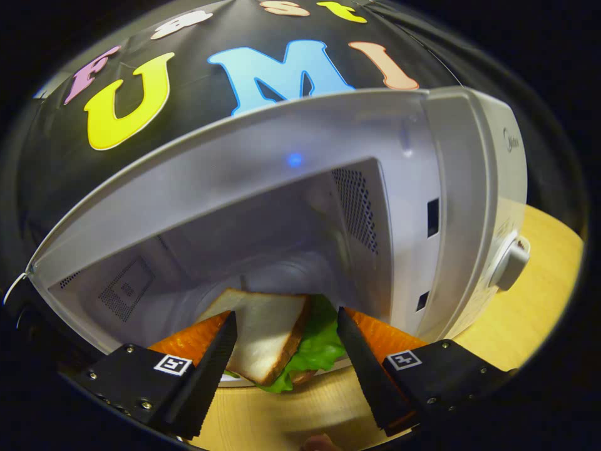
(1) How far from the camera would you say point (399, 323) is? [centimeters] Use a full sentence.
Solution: The estimated depth of point (399, 323) from the camera is 12.6 centimeters.
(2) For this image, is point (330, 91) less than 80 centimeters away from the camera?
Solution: yes
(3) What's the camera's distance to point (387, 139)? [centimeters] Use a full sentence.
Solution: Point (387, 139) sits 6.8 centimeters from the camera.
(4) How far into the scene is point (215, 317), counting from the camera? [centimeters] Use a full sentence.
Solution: The camera sees point (215, 317) at a depth of 12.1 centimeters.
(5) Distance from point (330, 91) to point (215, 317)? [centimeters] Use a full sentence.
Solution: The 3D distance between point (215, 317) and point (330, 91) comes to 55.8 centimeters.
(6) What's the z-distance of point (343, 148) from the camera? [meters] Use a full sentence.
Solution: The camera is separated from point (343, 148) by 0.067 meters.
